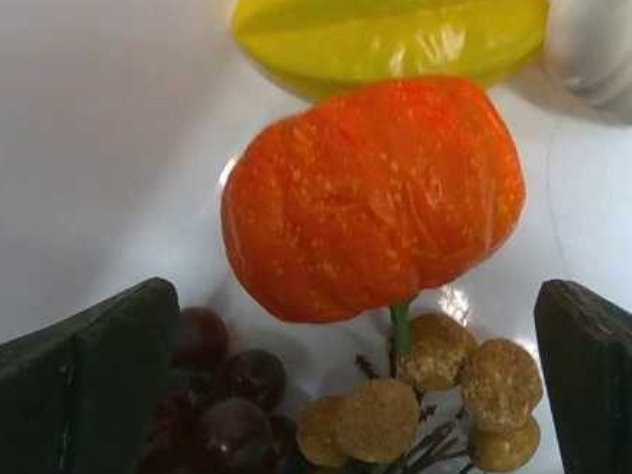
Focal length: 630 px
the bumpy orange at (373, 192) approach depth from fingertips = 0.2 inches
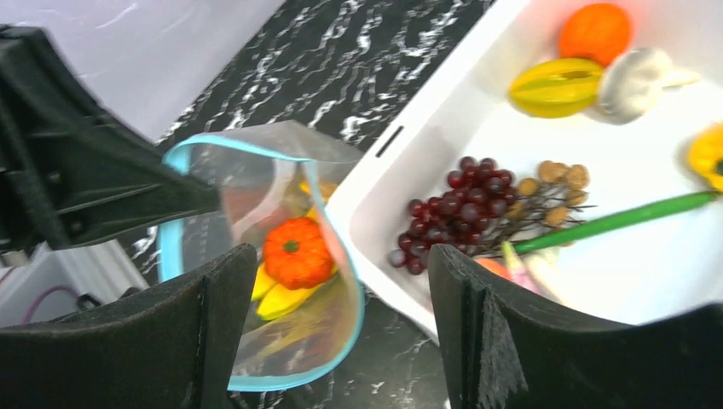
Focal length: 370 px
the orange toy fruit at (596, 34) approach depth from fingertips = 12.2 inches
